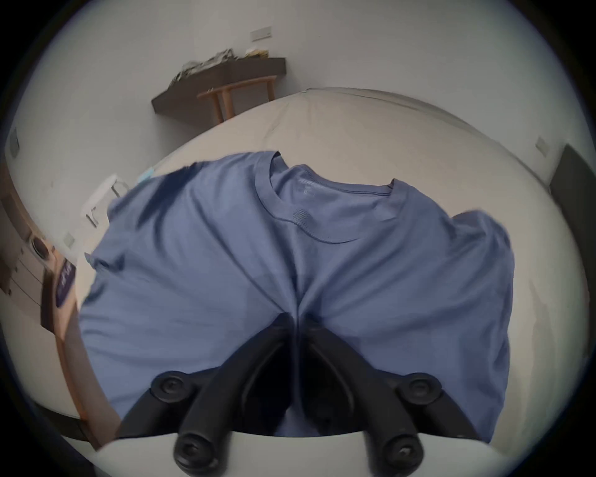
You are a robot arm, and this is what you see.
Which sits further from the lens, the spot at [150, 257] or the spot at [156, 314]?
a: the spot at [150, 257] b: the spot at [156, 314]
Answer: a
Looking at this photo, what's the depth of the spot at [209, 173]?
a: 35.3 cm b: 58.6 cm c: 21.3 cm d: 12.9 cm
Answer: c
What's the depth to the spot at [196, 216]?
a: 8.4 cm b: 35.4 cm c: 17.3 cm d: 72.4 cm
Answer: c
Estimate how far from the lens the spot at [369, 257] is.
a: 23.8 cm b: 13.5 cm
Answer: b
Work out how far the spot at [255, 170] is from the camera's viewpoint.
a: 85.9 cm b: 9.7 cm c: 41.6 cm d: 20.1 cm
Answer: d
Checking: how far is the spot at [394, 332] from my camera right now?
a: 5.2 cm b: 10.4 cm
Answer: b
what is distance between the spot at [156, 314] and the spot at [196, 216]
a: 11.0 cm b: 21.4 cm c: 5.7 cm
Answer: a
